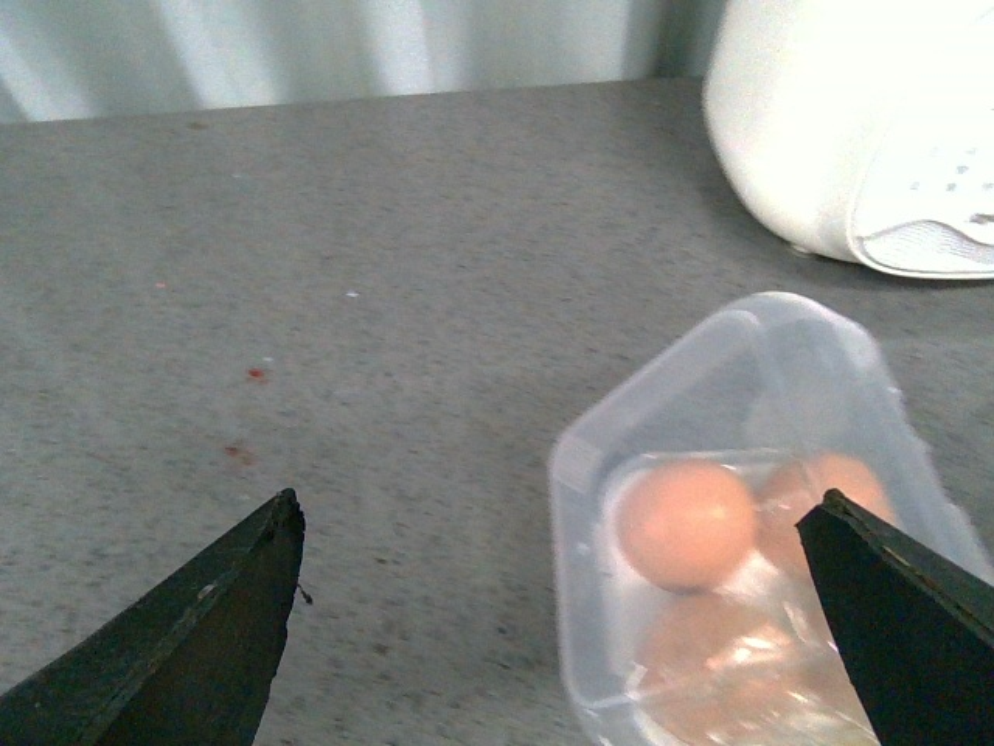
Q: Of the gripper's right or left sides in the wrist camera view, which one has the egg at (685, 524)?
A: right
Q: Suppose the lens faces south horizontally: is the egg at (685, 524) more to the east or west of the image centre?
A: west
